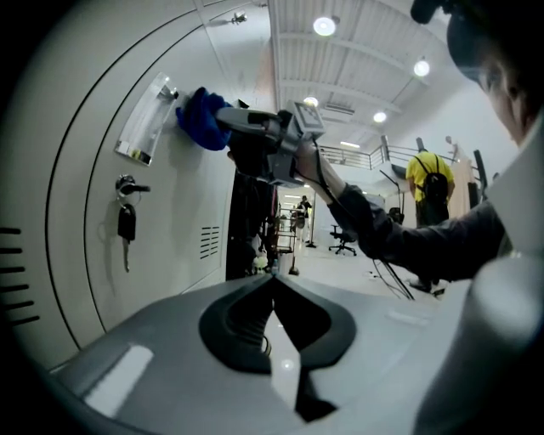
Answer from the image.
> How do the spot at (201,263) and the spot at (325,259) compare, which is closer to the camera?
the spot at (201,263)
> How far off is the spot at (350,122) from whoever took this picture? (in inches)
about 140.4 in
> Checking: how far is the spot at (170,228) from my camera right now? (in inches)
about 5.7 in
